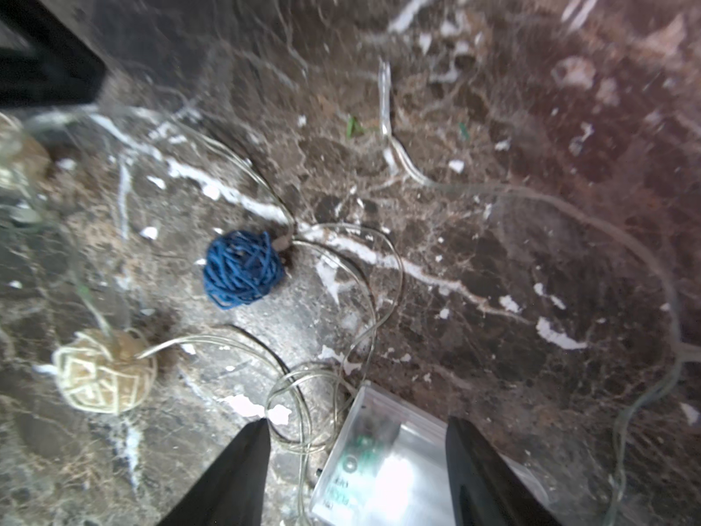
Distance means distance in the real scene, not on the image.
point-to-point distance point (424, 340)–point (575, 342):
2.4 inches
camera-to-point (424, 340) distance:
5.0 inches
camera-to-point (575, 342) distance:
4.8 inches
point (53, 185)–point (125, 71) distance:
2.5 inches
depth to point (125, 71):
5.7 inches
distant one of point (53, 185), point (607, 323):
Point (53, 185)
